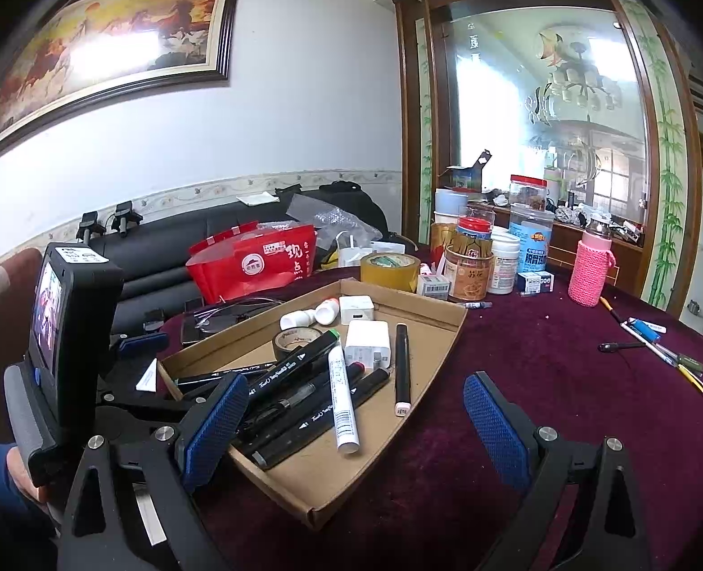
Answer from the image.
Say whether the spot at (335, 199) sits closer to the lens than the spot at (573, 255) does. Write 1 for yes and 0 for no. 0
Is the spot at (176, 195) nearer than 2000 millimetres to the camera or not? Write 1 for yes and 0 for no. 1
between the spot at (203, 127) and the spot at (266, 188) which is further from camera
Tell me briefly. The farther one is the spot at (266, 188).
How far back from the lens is the spot at (545, 487)? Tell me briefly. 43 millimetres, roughly.
i need the depth for the spot at (317, 104)
Tell me briefly. It's 1404 millimetres away.
If you measured straight from the spot at (317, 104) to the spot at (573, 255) with a ruler, what would you get? Tell me briefly. They're about 1588 millimetres apart.
